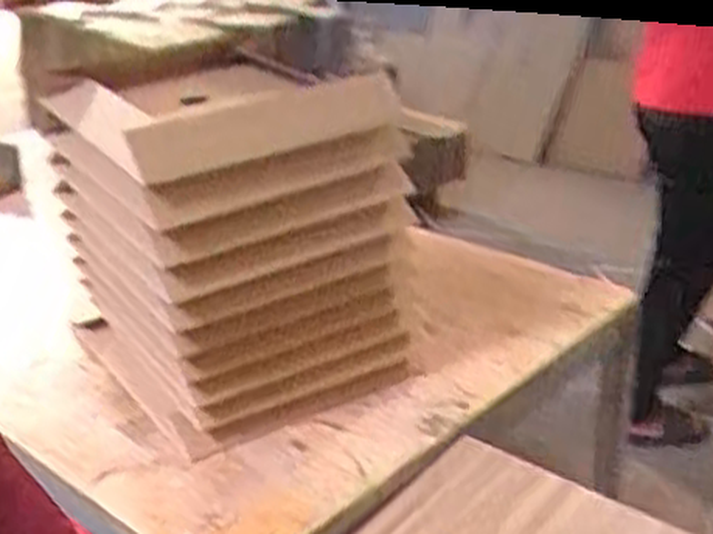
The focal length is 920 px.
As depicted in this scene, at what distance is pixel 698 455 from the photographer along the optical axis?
2.007 metres

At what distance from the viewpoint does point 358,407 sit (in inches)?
32.39

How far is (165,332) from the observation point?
760 mm

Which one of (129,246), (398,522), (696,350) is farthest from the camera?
(696,350)

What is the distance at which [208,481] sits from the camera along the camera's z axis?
75.0 centimetres

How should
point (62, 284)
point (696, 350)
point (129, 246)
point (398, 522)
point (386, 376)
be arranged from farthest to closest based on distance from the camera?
point (696, 350), point (62, 284), point (386, 376), point (129, 246), point (398, 522)

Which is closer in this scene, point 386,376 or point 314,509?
point 314,509

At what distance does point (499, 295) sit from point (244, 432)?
36.8 cm

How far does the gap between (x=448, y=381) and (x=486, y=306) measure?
0.551 ft

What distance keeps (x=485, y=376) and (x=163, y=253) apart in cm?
32.5

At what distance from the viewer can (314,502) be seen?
0.721 meters

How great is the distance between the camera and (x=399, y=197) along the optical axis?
80.9cm

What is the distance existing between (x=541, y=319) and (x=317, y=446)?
12.27 inches

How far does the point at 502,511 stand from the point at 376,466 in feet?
0.354

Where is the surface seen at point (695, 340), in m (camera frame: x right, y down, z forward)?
(0.846, 0.184, 2.308)

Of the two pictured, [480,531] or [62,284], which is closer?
[480,531]

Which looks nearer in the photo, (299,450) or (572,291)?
(299,450)

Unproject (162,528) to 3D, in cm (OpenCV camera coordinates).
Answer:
(-15.0, 20.2, 71.3)

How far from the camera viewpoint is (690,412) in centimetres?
208.3

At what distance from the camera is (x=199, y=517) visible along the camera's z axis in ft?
2.342

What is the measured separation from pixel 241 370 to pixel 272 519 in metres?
0.127

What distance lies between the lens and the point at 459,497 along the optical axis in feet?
2.402

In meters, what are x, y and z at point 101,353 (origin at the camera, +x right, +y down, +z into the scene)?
(-0.267, 0.090, 0.965)
